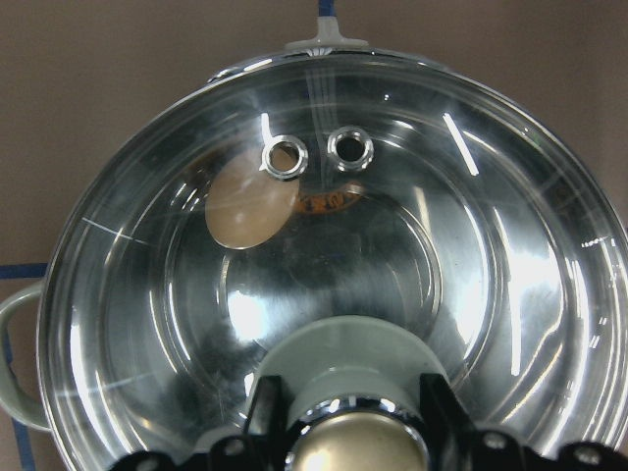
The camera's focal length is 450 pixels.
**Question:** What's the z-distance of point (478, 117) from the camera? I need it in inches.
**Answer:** Roughly 7.1 inches from the viewpoint.

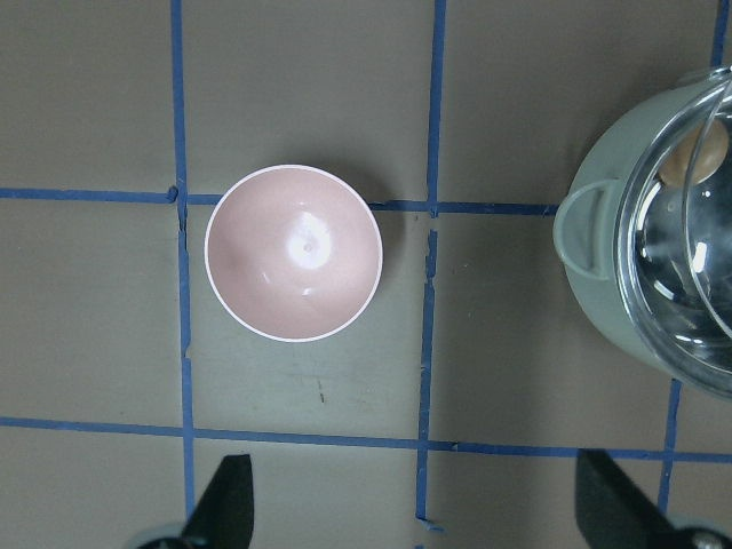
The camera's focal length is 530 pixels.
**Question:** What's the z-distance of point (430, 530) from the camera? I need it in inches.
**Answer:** Roughly 21.8 inches from the viewpoint.

